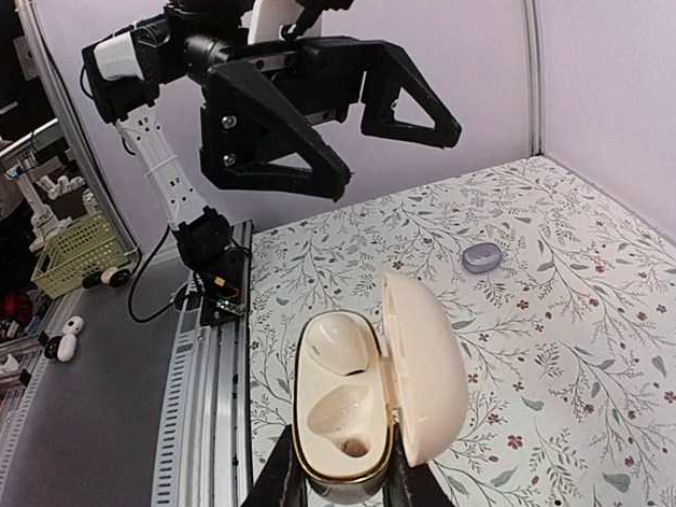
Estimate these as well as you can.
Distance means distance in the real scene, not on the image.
Question: Any idea how far the spot at pixel (249, 417) is from the spot at pixel (418, 127)?
Answer: 378 mm.

Question: The spot at pixel (299, 360) or the spot at pixel (153, 13): which one is farther away from the camera?
Answer: The spot at pixel (153, 13).

Question: What depth does the camera see the spot at pixel (509, 197) at?
Answer: 661 mm.

Question: camera to the spot at pixel (554, 33) distance pls
Answer: 595 mm.

Question: What's the distance from my viewpoint to the spot at pixel (249, 417)?
Answer: 414 mm.

